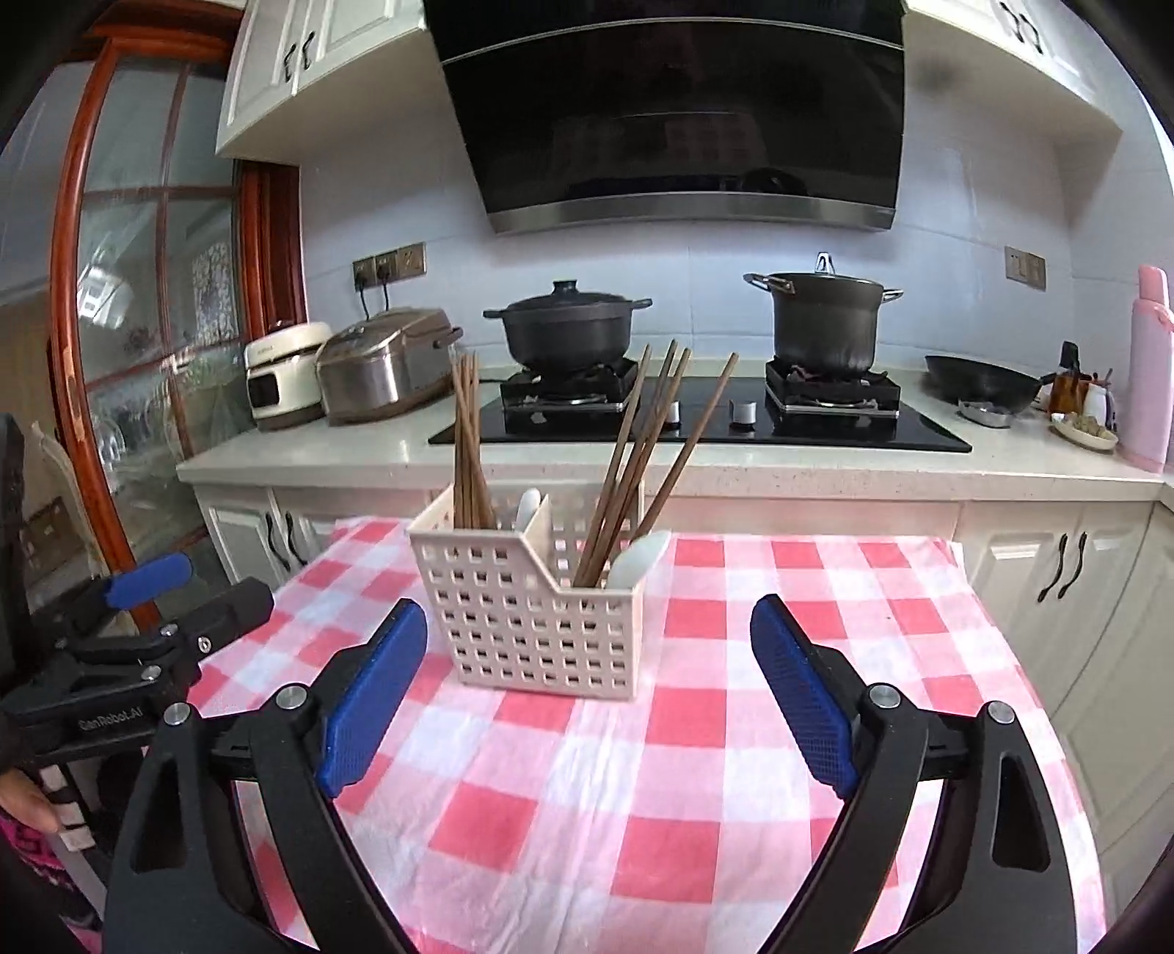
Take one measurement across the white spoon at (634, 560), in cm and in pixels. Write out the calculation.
Physical size ≈ 4.7 cm
Edge pixels: (611, 589), (660, 531)
Apparent size = √((660 − 611)² + (589 − 531)²) = 76 px
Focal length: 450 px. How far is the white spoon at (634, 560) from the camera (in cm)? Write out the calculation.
Depth = focal length × physical size / apparent size = 450 × 4.7 / 76 = 27.8 cm
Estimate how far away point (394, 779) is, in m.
0.243
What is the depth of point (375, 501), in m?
0.637
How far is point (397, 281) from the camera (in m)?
1.078
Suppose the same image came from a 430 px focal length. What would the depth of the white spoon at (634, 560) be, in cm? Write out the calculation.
Depth = focal length × physical size / apparent size = 430 × 4.7 / 76 = 26.6 cm
